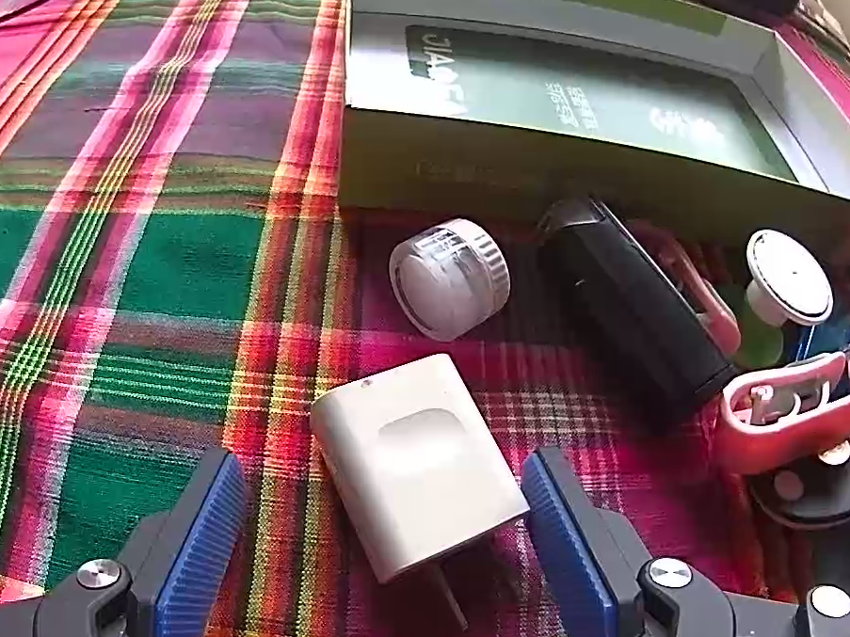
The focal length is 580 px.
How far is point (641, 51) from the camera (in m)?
0.263
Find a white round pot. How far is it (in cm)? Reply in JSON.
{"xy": [450, 278], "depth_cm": 13.4}
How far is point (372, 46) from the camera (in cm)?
23.4
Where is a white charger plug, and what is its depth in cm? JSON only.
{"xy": [417, 471], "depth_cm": 10.9}
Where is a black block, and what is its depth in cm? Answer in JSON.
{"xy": [633, 311], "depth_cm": 13.3}
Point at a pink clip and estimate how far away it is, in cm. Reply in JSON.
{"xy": [794, 413], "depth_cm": 12.1}
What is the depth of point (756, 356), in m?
0.152
